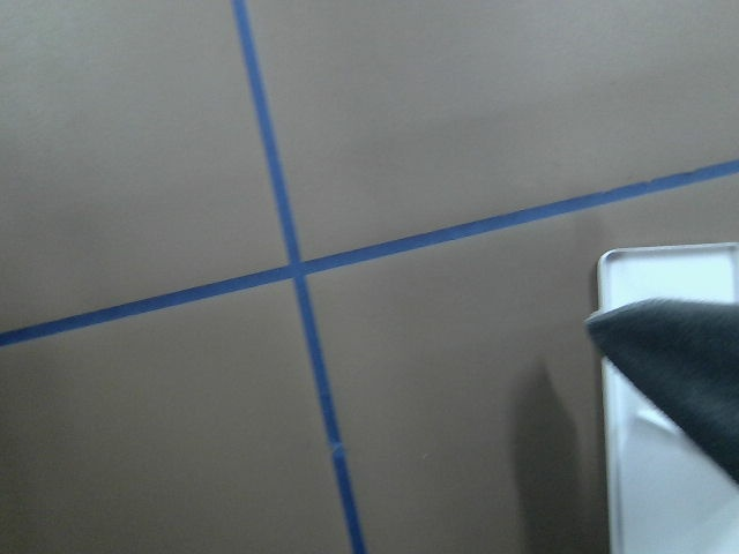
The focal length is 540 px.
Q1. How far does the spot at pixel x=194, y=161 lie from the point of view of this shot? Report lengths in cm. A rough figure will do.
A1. 40cm.

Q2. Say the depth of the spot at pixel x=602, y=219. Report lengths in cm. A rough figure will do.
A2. 40cm.

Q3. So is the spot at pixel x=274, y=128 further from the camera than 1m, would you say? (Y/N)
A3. N.

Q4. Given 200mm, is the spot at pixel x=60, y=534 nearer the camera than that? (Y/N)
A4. N.

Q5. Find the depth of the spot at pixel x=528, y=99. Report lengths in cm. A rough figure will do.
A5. 40cm.

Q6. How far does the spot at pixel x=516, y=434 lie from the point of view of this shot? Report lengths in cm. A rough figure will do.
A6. 40cm.

